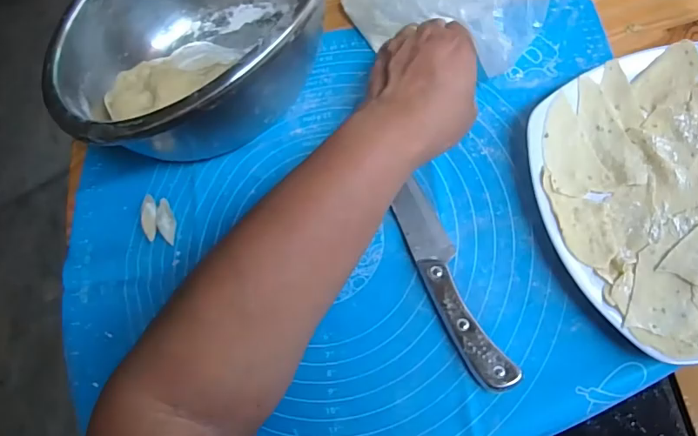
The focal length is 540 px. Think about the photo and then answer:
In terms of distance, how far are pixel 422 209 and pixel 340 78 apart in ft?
0.492

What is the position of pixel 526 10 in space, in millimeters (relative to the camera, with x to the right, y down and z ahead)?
(137, -168, 391)

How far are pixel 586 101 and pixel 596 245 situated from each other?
11.1cm

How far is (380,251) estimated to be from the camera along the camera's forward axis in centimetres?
36.8

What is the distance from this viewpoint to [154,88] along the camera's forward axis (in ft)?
1.400

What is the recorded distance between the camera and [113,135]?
0.334m

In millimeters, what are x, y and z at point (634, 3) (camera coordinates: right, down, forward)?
(246, -192, 399)

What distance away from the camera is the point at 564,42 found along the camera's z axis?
0.401 meters

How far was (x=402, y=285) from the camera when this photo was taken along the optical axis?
35.4 centimetres

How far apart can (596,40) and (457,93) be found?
0.510 feet

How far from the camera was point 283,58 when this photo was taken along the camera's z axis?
0.378 m

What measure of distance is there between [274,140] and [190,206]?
89 millimetres

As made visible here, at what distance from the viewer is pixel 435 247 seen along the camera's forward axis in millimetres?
352

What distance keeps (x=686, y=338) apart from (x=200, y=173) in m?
0.382

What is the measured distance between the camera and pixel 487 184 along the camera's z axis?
368mm

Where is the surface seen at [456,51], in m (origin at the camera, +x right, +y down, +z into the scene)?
(0.069, -0.111, 0.339)

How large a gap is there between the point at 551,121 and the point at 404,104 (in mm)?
107

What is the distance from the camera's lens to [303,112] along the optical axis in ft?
1.428
